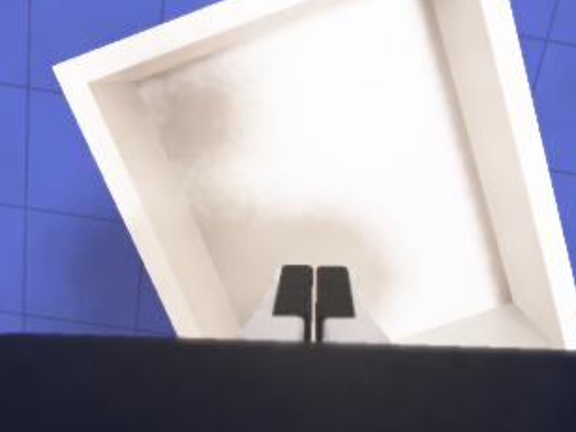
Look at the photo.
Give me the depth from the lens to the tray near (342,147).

0.184 meters.

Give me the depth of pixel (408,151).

0.184 meters.

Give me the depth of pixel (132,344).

0.057 meters.

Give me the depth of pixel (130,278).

0.204 meters.

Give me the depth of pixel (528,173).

0.143 meters.

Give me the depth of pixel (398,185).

0.188 meters.

